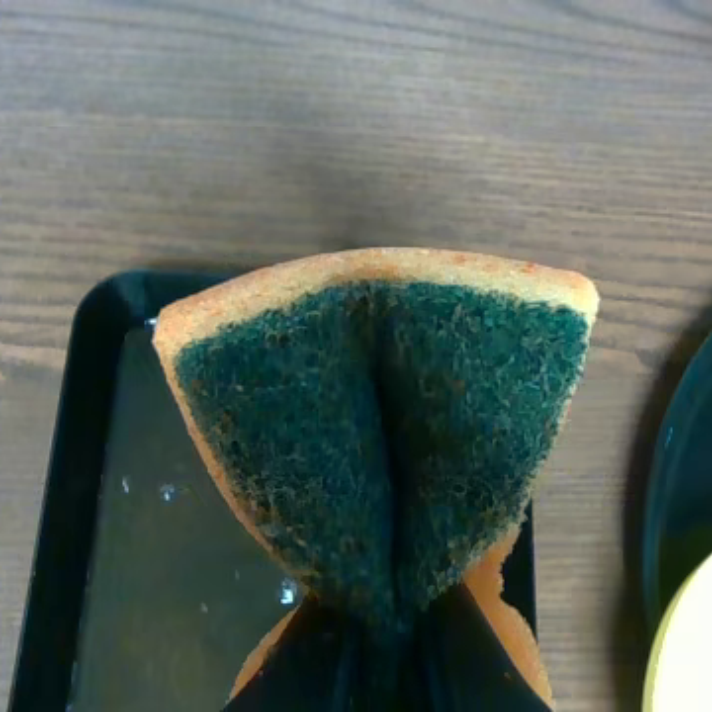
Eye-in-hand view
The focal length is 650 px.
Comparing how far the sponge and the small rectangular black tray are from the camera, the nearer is the sponge.
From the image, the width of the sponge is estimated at 4.5 cm.
